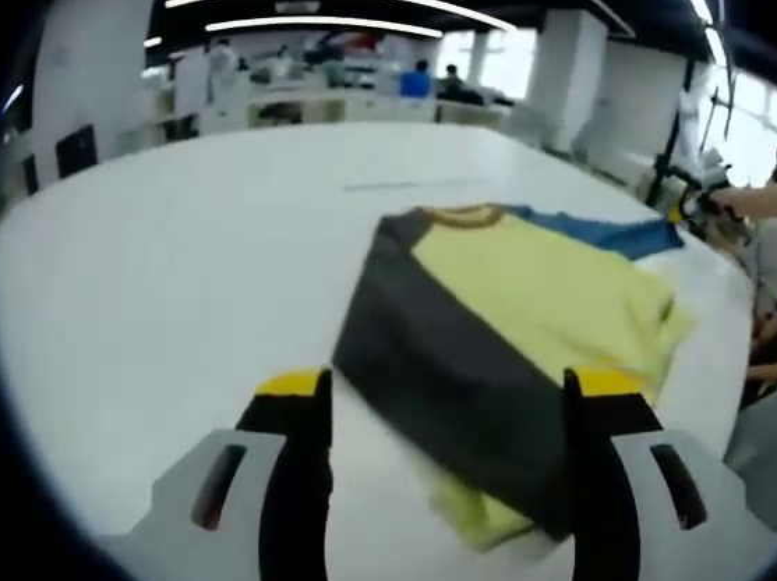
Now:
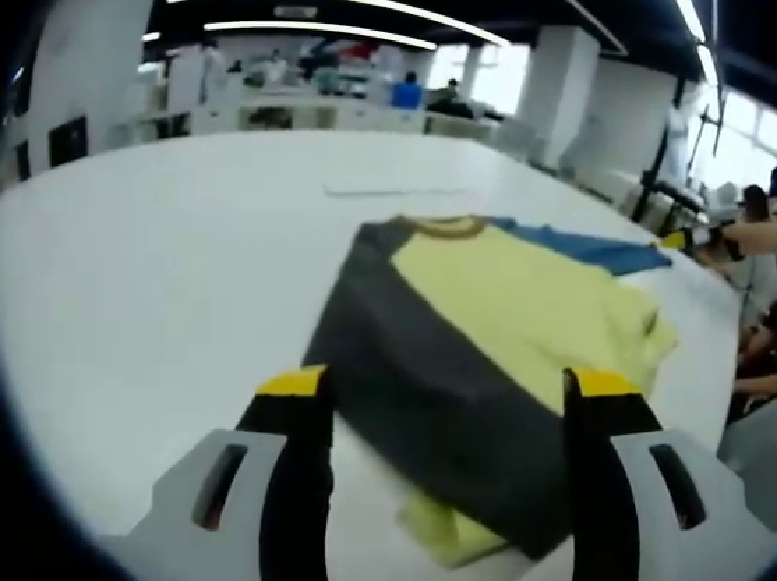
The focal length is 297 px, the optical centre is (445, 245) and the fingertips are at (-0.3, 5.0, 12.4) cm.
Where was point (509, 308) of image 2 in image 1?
[530, 296]
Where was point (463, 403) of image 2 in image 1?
[489, 391]
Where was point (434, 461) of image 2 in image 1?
[462, 448]
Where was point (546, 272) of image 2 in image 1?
[564, 259]
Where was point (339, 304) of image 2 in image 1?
[364, 298]
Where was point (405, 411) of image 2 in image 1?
[433, 400]
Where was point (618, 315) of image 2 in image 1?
[635, 301]
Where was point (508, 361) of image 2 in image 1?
[531, 349]
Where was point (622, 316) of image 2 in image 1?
[639, 302]
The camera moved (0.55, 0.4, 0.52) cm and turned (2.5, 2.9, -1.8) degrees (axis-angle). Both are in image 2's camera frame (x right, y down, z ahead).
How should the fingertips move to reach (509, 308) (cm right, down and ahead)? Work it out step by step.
Same point in image 1: (530, 296)
Lens distortion: small
Without the rotation = (530, 296) rotated by (-2.5, -2.9, 1.8) degrees = (513, 311)
Disparity in x = 513 - 509 = 4 px, too small to triangulate
Estimated depth: about 27.4 cm
Right of the camera: about 6.1 cm
Down from the camera: about 6.0 cm
Offset = (right, down, depth) - fingertips = (6.1, 6.0, 27.4) - (-0.3, 5.0, 12.4) = (6.4, 1.0, 15.0) cm
Between the fingers? no
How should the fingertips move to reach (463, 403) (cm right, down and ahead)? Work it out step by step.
Same point in image 1: (489, 391)
Lens distortion: too large to triangulate
Estimated depth: about 17.2 cm
Right of the camera: about 1.2 cm
Down from the camera: about 10.2 cm
Offset = (right, down, depth) - fingertips = (1.2, 10.2, 17.2) - (-0.3, 5.0, 12.4) = (1.5, 5.2, 4.8) cm
Between the fingers? no
